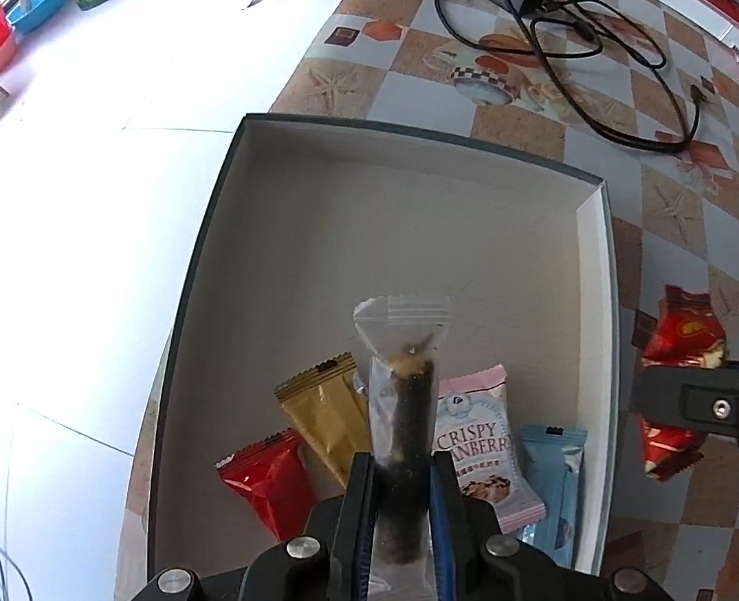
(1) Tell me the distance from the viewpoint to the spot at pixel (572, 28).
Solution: The camera is separated from the spot at pixel (572, 28) by 12.4 inches.
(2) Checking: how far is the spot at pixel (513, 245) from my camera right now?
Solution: The camera sees the spot at pixel (513, 245) at a depth of 9.2 inches.
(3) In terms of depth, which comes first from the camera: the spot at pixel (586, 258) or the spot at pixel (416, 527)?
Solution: Checking the spot at pixel (586, 258) against the spot at pixel (416, 527), the one with less depth is the spot at pixel (416, 527).
